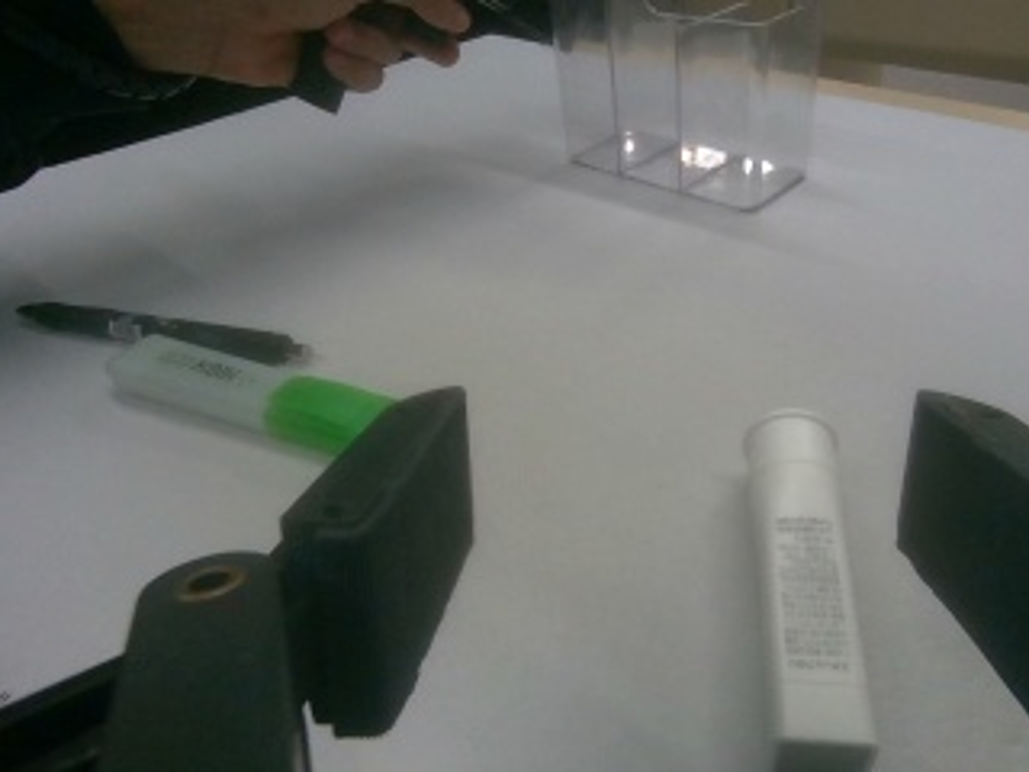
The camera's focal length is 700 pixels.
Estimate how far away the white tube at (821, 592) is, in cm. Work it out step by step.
Real span ≈ 1.8 cm
Endpoints: (768, 598), (851, 590)
Span in pixels = sqrt((851 - 768)^2 + (598 - 590)^2) = 83 px
Distance = focal length * real span / span in pixels = 700 * 1.8 / 83 = 15.2 cm
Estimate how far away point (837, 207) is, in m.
0.345
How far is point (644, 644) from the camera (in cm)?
17.2
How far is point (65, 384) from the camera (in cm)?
26.8
